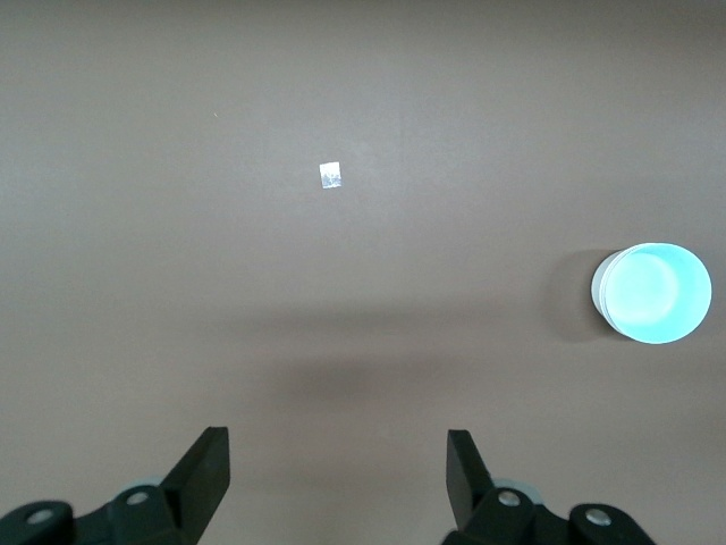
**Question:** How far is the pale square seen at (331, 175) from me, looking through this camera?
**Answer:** approximately 55.5cm

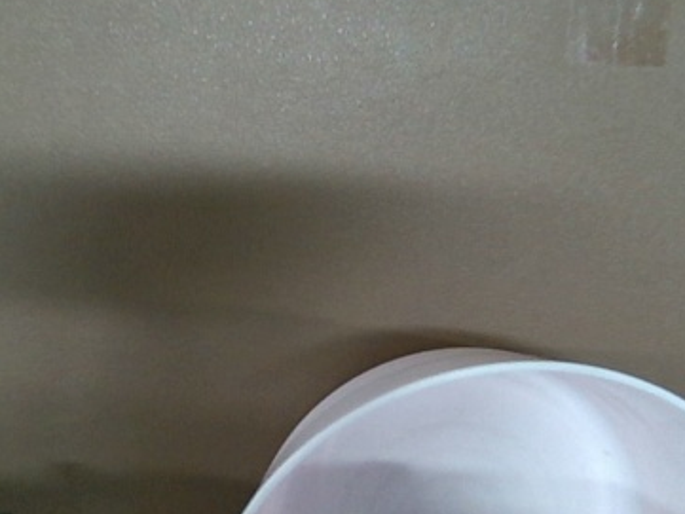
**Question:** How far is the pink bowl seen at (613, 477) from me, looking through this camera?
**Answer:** approximately 18.9cm

